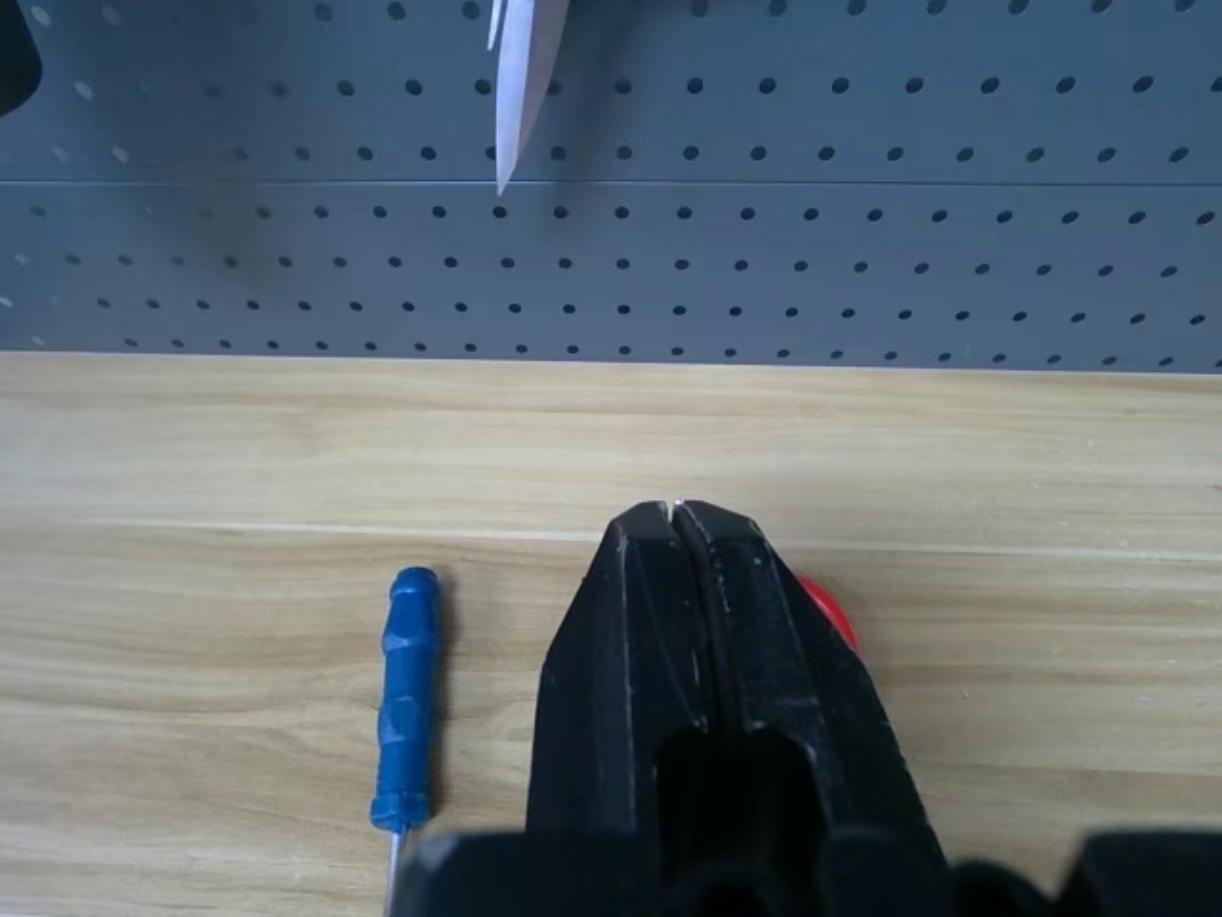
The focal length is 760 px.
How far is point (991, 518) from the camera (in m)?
0.287
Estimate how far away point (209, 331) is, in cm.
34.7
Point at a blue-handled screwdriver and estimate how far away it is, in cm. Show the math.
Pixel: (405, 696)
Edges: (397, 866), (412, 569)
Size in the image = √((412 - 397)² + (866 - 569)²) = 297 px
Real size ≈ 9.1 cm
Distance from the camera = focal length × real size / size in the image = 760 × 9.1 / 297 = 23.3 cm
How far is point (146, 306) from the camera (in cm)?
33.9
